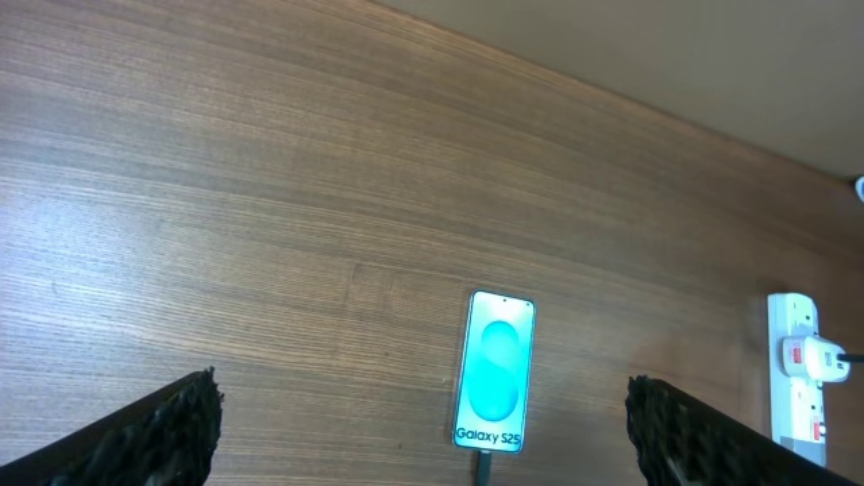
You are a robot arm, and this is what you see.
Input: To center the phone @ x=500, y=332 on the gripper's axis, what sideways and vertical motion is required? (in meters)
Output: right 0.066 meters and down 0.195 meters
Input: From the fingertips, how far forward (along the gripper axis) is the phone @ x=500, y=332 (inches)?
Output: approx. 11.0 inches
